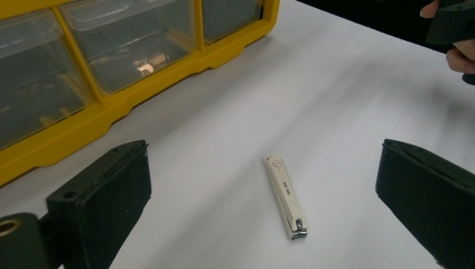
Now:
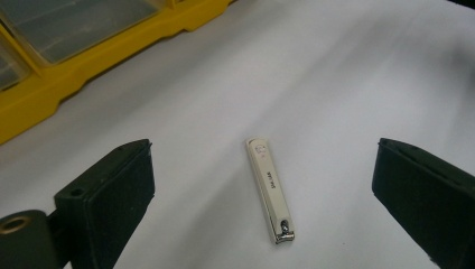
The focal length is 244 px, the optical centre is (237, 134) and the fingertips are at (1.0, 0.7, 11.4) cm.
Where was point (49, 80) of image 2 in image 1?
[107, 106]
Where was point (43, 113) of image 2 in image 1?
[98, 132]
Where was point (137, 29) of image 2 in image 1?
[173, 67]
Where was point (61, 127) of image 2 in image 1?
[112, 144]
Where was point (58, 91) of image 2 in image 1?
[112, 115]
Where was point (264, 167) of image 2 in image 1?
[281, 178]
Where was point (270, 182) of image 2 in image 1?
[286, 190]
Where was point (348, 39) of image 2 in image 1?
[345, 77]
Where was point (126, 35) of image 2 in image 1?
[164, 72]
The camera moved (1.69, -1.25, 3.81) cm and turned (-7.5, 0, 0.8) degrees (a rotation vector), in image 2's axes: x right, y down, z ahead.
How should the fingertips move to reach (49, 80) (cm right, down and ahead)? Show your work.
Match in image 1: (107, 106)
Lens distortion: small
With the camera's turn undone = (107, 106) rotated by (7.5, 0, -0.8) degrees = (103, 75)
Shift in x = 103 - 49 = 54 px
Pixels from centre = 103 - 237 = -134 px
Depth = (focal length * move right - pixels from centre * move ahead) / shift = (244 * 1.69 - (-134) * 3.81) / 54 = (412.36 - (-510.54)) / 54 = 922.9 / 54 = 17.1 cm
Right of the camera ~ -13.3 cm
Down from the camera ~ -3.9 cm
Offset = (right, down, depth) - fingertips = (-13.3, -3.9, 17.1) - (1.0, 0.7, 11.4) = (-14.3, -4.6, 5.7) cm
Between the fingers? no
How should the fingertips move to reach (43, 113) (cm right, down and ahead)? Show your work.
Match in image 1: (98, 132)
Lens distortion: small
With the camera's turn undone = (98, 132) rotated by (7.5, 0, -0.8) degrees = (96, 102)
Shift in x = 96 - 43 = 53 px
Pixels from centre = 96 - 237 = -141 px
Depth = (focal length * move right - pixels from centre * move ahead) / shift = (244 * 1.69 - (-141) * 3.81) / 53 = (412.36 - (-537.21)) / 53 = 949.57 / 53 = 17.9 cm
Right of the camera ~ -14.4 cm
Down from the camera ~ -1.6 cm
Offset = (right, down, depth) - fingertips = (-14.4, -1.6, 17.9) - (1.0, 0.7, 11.4) = (-15.4, -2.3, 6.5) cm
Between the fingers? no
